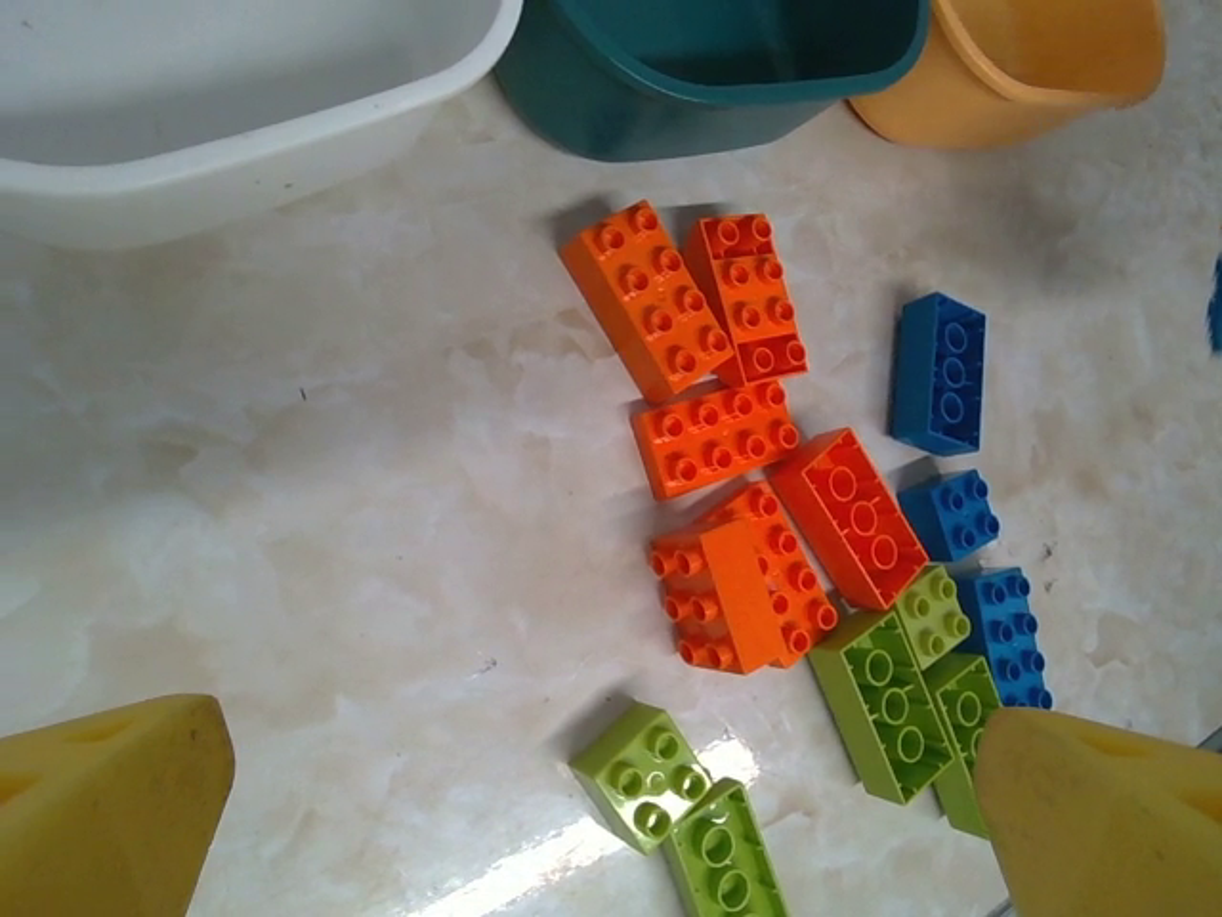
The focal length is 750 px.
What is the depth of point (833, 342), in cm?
31.9
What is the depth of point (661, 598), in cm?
26.6
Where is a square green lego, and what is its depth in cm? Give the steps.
Pixel: (642, 774)
Edges: (604, 733), (680, 817)
Size in the image = √((680 − 604)² + (817 − 733)²) = 113 px
Actual size ≈ 3.5 cm
Distance from the camera = focal length × actual size / size in the image = 750 × 3.5 / 113 = 23.2 cm
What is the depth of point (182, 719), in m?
0.08
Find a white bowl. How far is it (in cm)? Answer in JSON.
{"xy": [167, 119], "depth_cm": 21.5}
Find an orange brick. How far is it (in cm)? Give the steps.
Pixel: (625, 266)
Edges: (601, 223), (694, 383)
Size in the image = √((694 − 601)² + (383 − 223)²) = 185 px
Actual size ≈ 6.2 cm
Distance from the camera = focal length × actual size / size in the image = 750 × 6.2 / 185 = 25.1 cm
